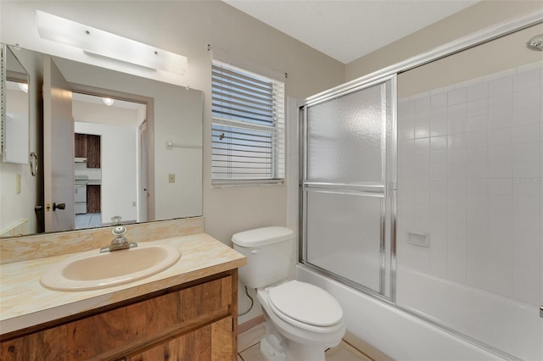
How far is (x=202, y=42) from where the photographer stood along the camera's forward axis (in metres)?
1.53

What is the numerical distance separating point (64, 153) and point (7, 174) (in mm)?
210

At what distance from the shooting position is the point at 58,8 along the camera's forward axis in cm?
111

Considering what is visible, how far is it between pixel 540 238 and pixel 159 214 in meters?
2.41

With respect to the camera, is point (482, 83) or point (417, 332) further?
point (482, 83)

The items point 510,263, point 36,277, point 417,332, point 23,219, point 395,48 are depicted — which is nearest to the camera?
point 36,277

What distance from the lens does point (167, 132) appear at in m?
1.40

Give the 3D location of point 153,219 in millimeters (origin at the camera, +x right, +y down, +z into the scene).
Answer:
(-689, 225, 1335)

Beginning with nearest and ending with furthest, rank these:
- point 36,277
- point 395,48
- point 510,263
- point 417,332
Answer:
1. point 36,277
2. point 417,332
3. point 510,263
4. point 395,48

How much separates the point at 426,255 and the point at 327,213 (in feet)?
3.13

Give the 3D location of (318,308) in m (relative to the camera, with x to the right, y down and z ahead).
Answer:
(0.26, 0.70, 1.26)

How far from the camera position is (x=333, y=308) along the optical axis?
4.17ft

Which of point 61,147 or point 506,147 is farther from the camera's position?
point 506,147

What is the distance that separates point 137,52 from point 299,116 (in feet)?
4.24

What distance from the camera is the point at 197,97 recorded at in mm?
1495

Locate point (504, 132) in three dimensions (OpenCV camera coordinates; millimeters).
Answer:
(1643, -338, 1618)

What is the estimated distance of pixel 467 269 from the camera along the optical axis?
1.78 metres

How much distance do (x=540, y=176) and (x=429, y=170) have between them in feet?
2.07

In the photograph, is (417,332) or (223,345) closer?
(223,345)

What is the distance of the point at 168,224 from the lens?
1.37 m

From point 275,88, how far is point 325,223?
1217 millimetres

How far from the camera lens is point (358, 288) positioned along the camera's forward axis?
1.66 meters

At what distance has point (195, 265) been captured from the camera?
37.8 inches
